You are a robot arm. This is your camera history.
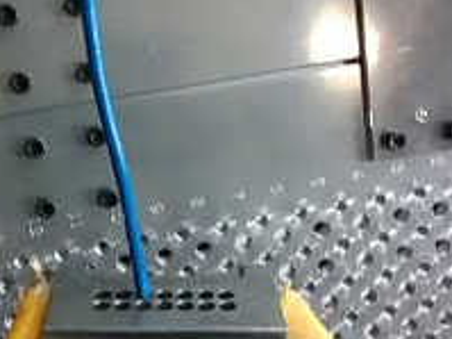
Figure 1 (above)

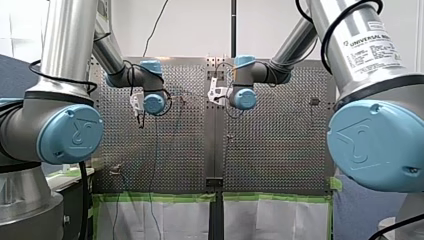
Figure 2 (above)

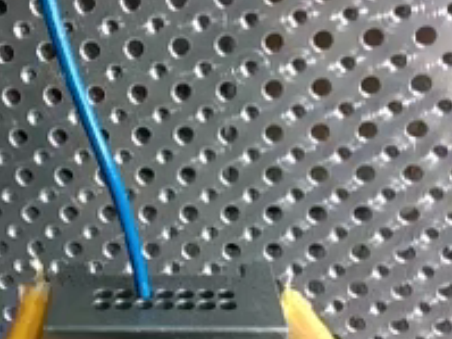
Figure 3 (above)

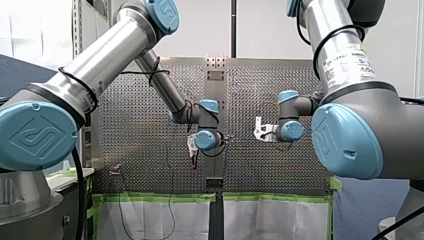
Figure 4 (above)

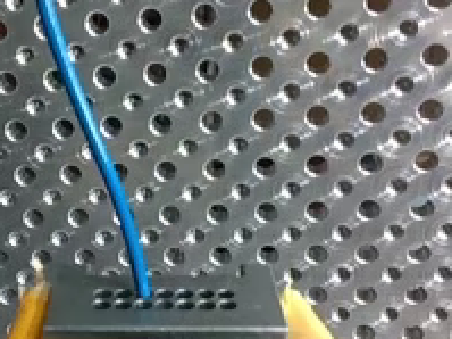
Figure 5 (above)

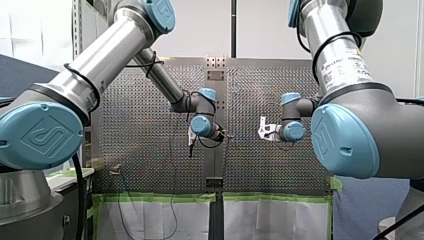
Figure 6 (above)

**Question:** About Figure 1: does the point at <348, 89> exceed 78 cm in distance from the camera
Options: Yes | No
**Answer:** No

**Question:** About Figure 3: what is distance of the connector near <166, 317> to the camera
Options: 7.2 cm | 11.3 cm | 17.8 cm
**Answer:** 11.3 cm

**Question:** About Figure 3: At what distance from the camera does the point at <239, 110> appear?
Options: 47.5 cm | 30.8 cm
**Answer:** 30.8 cm

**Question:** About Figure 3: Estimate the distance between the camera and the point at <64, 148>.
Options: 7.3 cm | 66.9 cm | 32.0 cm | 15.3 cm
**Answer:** 32.0 cm

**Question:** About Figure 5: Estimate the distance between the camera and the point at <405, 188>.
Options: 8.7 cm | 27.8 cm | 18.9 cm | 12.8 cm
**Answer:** 27.8 cm

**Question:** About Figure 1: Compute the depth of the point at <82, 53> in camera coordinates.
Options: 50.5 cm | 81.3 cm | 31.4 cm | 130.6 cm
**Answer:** 31.4 cm

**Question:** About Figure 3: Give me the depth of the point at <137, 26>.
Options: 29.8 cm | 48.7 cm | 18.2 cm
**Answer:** 29.8 cm

